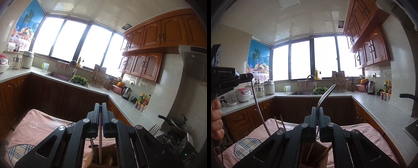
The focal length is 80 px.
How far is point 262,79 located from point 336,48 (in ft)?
7.128

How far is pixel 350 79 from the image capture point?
1.522 meters

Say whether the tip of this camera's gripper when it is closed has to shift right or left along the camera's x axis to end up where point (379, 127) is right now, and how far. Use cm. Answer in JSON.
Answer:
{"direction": "right", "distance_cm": 40.7}

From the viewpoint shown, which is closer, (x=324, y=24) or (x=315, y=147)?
(x=315, y=147)

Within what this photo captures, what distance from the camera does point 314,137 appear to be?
68 mm

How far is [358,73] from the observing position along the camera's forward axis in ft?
5.828

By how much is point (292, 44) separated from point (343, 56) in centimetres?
148.7

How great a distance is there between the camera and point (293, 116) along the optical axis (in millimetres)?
1414

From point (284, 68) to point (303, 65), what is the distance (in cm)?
61.2

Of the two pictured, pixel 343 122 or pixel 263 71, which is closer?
pixel 343 122

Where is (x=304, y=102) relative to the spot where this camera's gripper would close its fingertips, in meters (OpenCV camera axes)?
(-0.200, 0.196, 1.201)

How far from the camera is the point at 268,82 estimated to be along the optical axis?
4.933 feet

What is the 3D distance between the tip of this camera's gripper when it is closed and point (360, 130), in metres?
0.441

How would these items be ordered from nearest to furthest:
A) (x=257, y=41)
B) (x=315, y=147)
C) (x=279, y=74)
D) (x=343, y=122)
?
(x=315, y=147) → (x=343, y=122) → (x=257, y=41) → (x=279, y=74)

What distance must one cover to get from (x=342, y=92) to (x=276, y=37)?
2.139 meters

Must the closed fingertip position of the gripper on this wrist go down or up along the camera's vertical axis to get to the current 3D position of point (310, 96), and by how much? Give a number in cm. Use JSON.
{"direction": "down", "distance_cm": 9.2}

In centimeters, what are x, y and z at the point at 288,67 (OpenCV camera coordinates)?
(-78.7, -60.4, 210.7)

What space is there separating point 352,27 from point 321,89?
1347mm

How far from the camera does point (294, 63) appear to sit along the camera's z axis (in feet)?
6.869

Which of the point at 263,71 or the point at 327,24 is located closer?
the point at 327,24

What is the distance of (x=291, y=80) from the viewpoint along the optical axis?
6.792 ft

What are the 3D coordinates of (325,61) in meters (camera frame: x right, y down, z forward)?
(0.243, -0.701, 1.930)

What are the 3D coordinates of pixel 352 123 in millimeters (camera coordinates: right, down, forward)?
(541, 529, 1023)

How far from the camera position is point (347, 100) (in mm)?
1183

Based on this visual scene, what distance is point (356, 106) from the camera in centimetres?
93.8

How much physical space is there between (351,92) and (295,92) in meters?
1.203

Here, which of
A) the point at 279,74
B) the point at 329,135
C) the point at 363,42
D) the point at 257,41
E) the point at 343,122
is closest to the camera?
the point at 329,135
